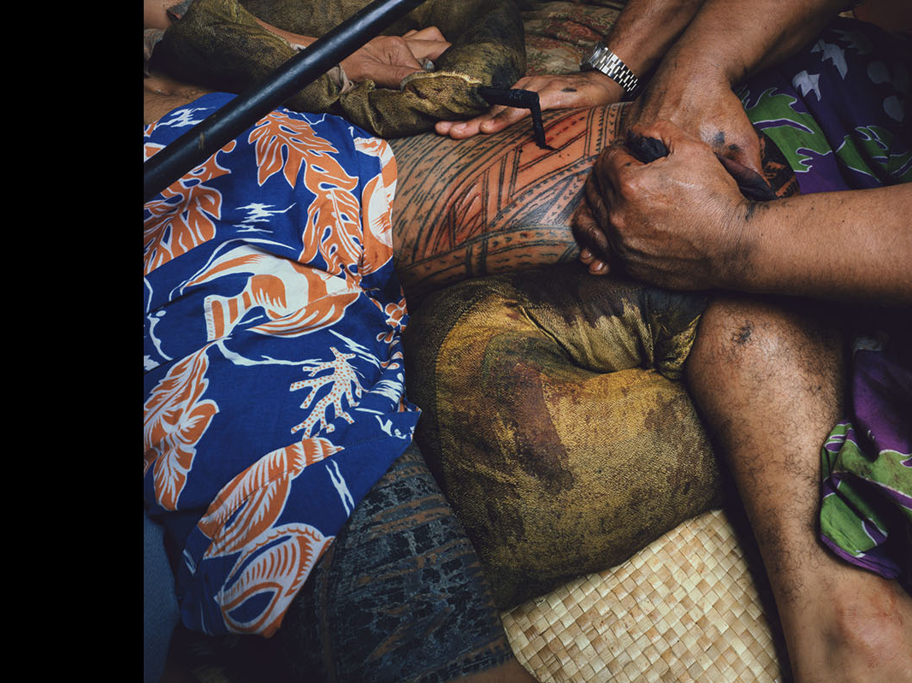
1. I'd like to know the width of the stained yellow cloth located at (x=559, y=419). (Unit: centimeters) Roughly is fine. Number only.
27
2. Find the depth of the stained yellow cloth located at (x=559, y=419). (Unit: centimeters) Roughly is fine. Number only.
64
